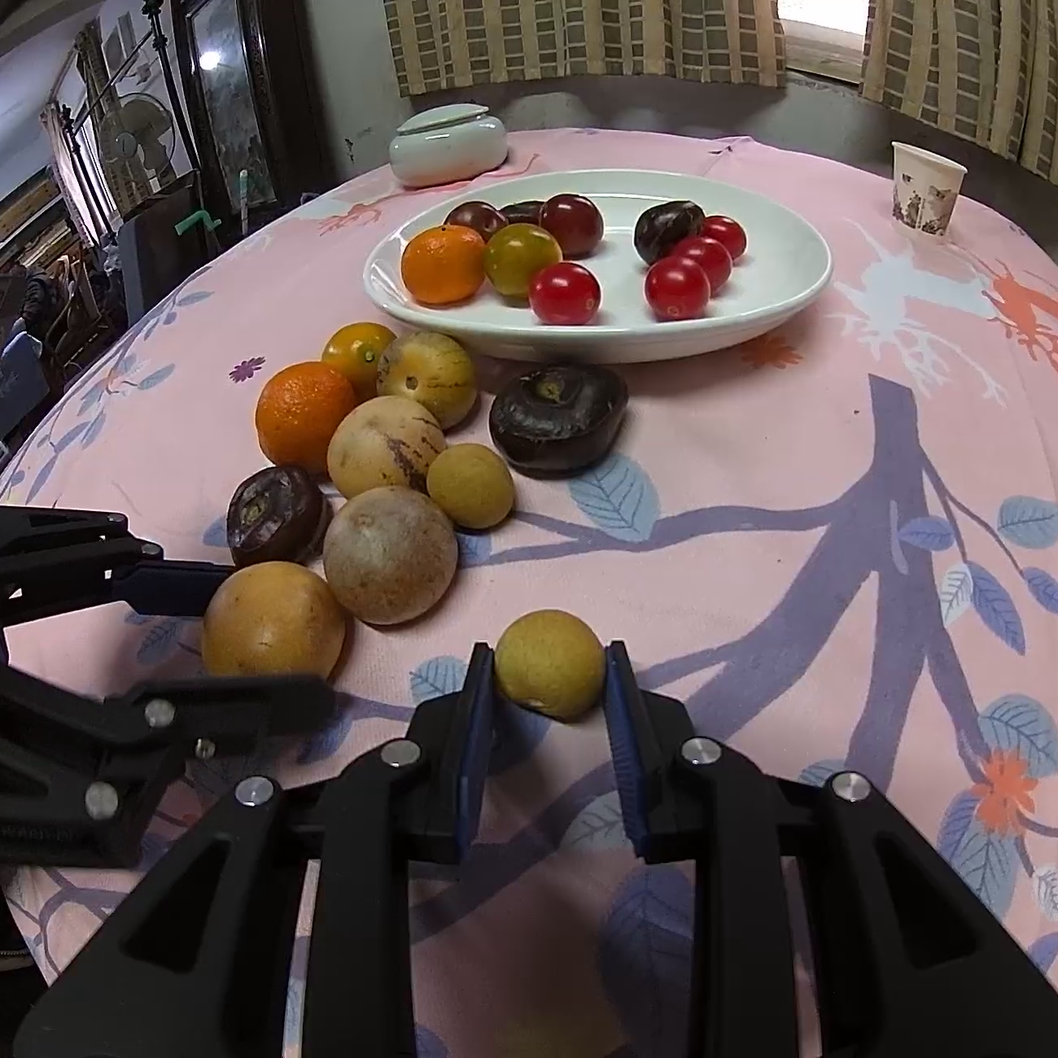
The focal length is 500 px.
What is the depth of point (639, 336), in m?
0.162
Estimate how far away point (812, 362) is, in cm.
19.6
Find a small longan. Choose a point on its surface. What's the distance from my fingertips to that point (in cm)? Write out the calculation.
Where the fingertips would meet: pixel (557, 669), depth ~ 12.9 cm
Small longan: pixel (549, 664), depth ~ 10.7 cm
Forward = object depth - fingertip depth = 10.7 - 12.9 = -2.2 cm
Right of the fingertips ~ -0.2 cm
Down from the fingertips ~ -0.7 cm
Distance = sqrt(forward**2 + right**2 + down**2) = sqrt((-2.2)**2 + (-0.2)**2 + (-0.7)**2) = 2.3 cm
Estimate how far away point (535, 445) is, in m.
0.160
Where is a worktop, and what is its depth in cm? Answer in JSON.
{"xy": [804, 505], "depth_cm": 15.3}
